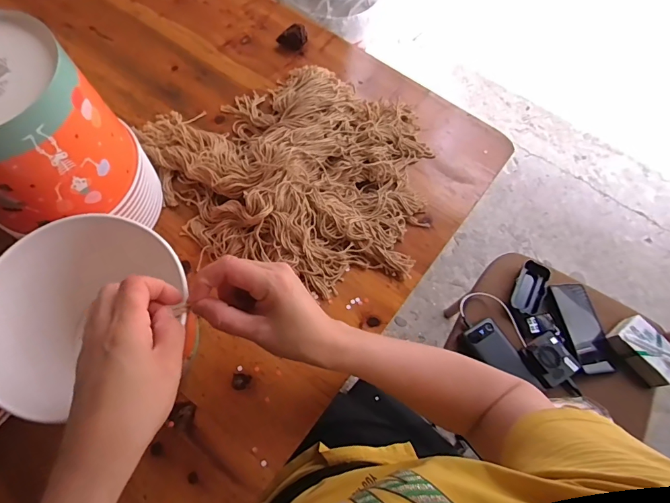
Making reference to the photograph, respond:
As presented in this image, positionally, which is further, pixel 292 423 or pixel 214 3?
pixel 214 3

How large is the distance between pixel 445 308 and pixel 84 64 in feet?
3.45

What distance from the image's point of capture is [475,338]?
2.402 ft

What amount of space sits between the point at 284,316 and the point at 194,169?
257 millimetres

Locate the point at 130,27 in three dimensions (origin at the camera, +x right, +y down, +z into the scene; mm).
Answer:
(-313, -341, 588)

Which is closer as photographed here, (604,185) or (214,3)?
(214,3)

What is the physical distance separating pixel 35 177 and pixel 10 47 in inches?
4.15

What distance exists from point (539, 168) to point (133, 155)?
4.520 ft

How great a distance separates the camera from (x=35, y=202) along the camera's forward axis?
1.084 ft

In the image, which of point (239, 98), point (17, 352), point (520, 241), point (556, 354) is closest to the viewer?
point (17, 352)

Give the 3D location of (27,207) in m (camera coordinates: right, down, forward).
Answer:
(-0.276, -0.039, 0.336)

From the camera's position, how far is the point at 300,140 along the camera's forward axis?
485mm

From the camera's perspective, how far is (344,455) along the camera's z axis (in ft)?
1.66

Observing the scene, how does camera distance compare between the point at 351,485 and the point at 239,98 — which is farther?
the point at 239,98

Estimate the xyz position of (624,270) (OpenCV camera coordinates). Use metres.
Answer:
(0.874, 0.058, 1.298)

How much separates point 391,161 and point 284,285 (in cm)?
29.3

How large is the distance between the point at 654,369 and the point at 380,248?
1.966 ft

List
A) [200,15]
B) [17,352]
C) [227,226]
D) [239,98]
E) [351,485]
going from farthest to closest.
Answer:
[200,15]
[239,98]
[227,226]
[351,485]
[17,352]

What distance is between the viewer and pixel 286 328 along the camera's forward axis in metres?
0.31

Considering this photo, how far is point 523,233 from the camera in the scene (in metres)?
1.32

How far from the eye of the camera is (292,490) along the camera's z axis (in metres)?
0.49

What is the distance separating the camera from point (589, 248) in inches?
51.49

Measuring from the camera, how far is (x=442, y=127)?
1.901ft
